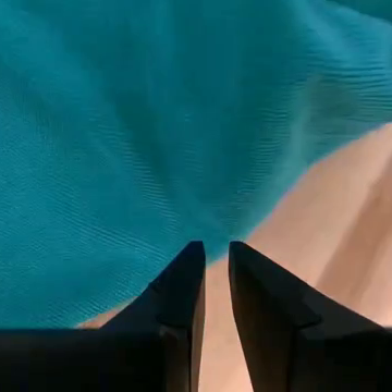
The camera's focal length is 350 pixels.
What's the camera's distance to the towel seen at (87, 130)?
13.6 cm.
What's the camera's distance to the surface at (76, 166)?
13.8 cm.
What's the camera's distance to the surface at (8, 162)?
13.2 cm.
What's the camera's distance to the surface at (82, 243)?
14.2 cm.
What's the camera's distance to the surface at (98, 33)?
12.7 cm.
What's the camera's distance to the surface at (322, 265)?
16.3 cm.
